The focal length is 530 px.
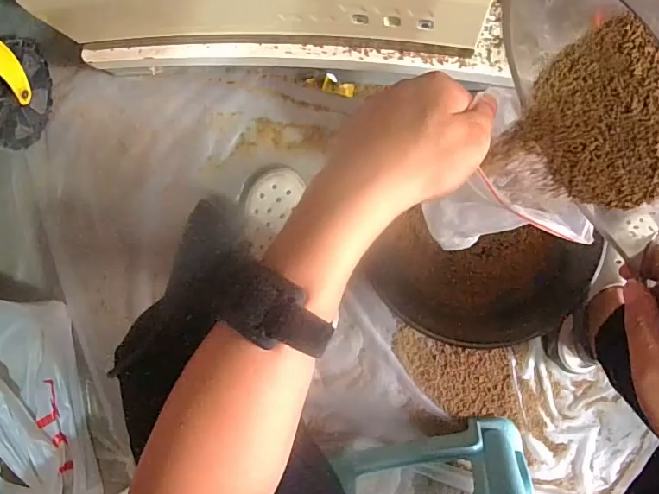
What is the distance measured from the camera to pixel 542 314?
74.1 centimetres

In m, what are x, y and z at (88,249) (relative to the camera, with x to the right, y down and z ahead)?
(-0.420, -0.001, 0.857)

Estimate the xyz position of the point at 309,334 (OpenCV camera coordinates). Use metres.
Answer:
(-0.010, 0.044, 0.266)

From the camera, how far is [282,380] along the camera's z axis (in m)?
0.27

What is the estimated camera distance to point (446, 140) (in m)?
0.27

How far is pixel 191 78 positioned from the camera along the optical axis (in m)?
0.83

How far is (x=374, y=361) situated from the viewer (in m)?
0.79

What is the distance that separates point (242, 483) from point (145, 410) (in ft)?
0.27

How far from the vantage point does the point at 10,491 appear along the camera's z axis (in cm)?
70.3

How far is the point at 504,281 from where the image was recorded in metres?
0.75

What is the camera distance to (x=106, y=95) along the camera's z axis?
858mm

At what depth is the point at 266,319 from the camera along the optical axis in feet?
0.83

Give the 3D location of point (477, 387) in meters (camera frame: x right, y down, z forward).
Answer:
(0.226, 0.213, 0.764)
